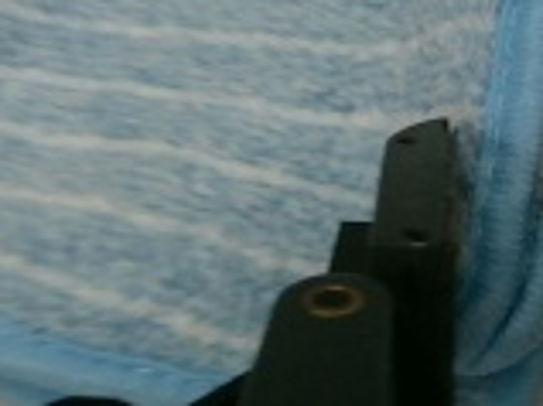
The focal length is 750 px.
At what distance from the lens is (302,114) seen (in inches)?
5.34

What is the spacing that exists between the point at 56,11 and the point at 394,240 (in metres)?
0.14

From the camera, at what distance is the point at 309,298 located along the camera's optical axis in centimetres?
6.8

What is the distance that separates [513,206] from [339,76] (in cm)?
5.3

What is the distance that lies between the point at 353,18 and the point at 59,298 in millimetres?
72

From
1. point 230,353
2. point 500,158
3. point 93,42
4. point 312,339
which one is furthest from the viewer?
point 93,42

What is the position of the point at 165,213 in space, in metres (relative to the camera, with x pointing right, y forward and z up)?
(-0.018, 0.140, -0.002)

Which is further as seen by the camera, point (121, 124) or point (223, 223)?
point (121, 124)

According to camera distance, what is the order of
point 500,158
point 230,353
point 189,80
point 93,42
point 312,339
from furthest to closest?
point 93,42, point 189,80, point 230,353, point 500,158, point 312,339

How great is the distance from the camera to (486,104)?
97 mm

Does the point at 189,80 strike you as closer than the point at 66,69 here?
Yes

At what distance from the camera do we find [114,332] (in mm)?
130

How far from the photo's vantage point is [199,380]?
0.12 metres

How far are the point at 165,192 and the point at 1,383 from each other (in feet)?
0.14

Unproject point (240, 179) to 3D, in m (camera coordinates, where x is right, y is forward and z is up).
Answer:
(-0.005, 0.135, 0.004)

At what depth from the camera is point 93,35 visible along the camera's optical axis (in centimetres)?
18.1

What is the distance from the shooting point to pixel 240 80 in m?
0.15

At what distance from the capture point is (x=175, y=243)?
13.5 centimetres

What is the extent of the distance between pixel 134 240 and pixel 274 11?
5.5cm

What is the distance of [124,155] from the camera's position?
6.14 inches

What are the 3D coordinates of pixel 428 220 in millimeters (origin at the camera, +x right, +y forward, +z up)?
(16, 75, -2)

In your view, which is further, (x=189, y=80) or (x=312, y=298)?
(x=189, y=80)

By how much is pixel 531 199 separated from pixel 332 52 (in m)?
0.06
